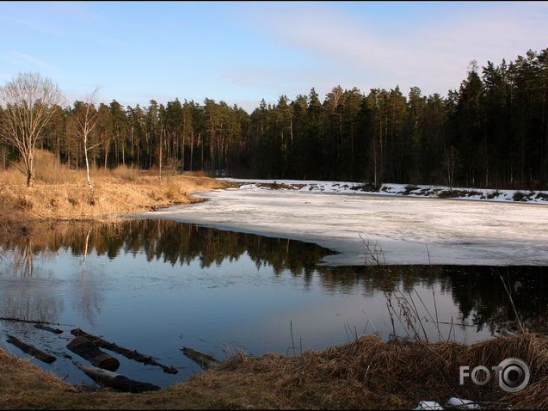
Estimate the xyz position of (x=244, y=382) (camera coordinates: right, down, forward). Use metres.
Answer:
(-0.29, 1.75, 4.41)

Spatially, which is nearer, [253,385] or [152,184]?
[253,385]

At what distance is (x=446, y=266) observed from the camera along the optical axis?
36.2 ft

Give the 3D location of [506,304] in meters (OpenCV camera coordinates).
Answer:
(4.26, 1.82, 8.16)

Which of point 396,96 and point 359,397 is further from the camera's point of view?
point 396,96

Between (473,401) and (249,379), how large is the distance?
2048 millimetres

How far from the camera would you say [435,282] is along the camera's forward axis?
957 cm

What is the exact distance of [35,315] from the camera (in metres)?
7.12

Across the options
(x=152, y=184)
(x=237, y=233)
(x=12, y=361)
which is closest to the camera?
(x=12, y=361)

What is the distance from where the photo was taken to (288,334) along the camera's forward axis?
657cm

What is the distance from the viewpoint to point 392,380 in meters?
4.39

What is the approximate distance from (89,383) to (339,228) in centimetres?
1395

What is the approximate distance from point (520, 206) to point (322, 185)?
30644mm

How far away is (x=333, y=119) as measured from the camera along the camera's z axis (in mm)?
71338

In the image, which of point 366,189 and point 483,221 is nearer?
point 483,221

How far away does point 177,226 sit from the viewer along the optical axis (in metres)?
19.4

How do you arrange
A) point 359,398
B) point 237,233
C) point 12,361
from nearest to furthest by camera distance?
point 359,398 → point 12,361 → point 237,233

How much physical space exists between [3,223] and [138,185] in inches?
792

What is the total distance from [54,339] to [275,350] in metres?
3.02

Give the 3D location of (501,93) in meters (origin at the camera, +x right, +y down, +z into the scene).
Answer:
(25.29, -12.50, 49.62)

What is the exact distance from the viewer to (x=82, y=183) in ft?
101

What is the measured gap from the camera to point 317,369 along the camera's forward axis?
4588mm

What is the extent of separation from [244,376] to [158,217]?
18885 mm
